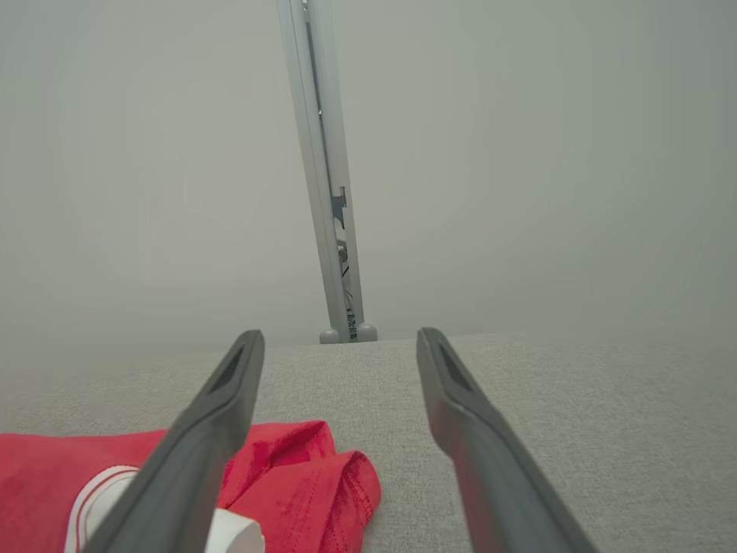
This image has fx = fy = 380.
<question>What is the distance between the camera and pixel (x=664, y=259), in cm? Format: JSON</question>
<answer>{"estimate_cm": 64.4}</answer>
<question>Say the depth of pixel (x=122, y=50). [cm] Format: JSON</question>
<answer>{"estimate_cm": 50.7}</answer>
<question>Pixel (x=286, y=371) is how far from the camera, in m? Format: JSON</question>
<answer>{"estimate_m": 0.378}</answer>
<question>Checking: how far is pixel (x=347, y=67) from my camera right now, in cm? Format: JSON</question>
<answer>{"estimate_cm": 53.6}</answer>
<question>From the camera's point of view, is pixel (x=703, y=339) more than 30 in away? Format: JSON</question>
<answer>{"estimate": false}</answer>
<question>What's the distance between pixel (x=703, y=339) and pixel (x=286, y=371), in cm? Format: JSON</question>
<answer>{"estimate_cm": 40.7}</answer>
